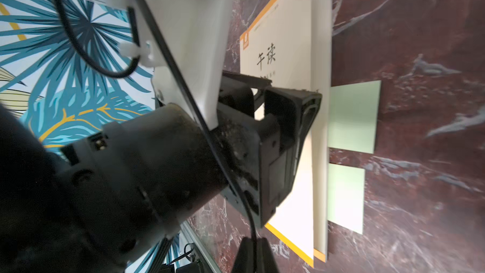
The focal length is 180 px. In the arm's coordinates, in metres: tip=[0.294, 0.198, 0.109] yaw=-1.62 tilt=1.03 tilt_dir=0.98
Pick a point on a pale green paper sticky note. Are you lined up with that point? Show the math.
Pale green paper sticky note: at (354, 100)
Where the gripper would land if it went straight down: (354, 206)
Gap right in the picture ≈ 0.001 m
Gap up in the picture ≈ 0.084 m
Picture right, in the arm's axes = (cos(yaw), sin(yaw)) = (cos(-1.62), sin(-1.62)) = (-0.049, -0.999)
Picture up, in the arm's axes = (-sin(yaw), cos(yaw)) = (0.999, -0.049)
Move = gap right * picture right + gap up * picture up = 0.001 * (-0.049, -0.999) + 0.084 * (0.999, -0.049) = (0.084, -0.005) m
Goal = tip + move = (0.294, 0.198) + (0.084, -0.005) = (0.378, 0.193) m
Length of the move = sqrt(0.084^2 + (-0.005)^2) = 0.084 m
Lined up (within 0.02 m)? 0.084 >= 0.02, so no
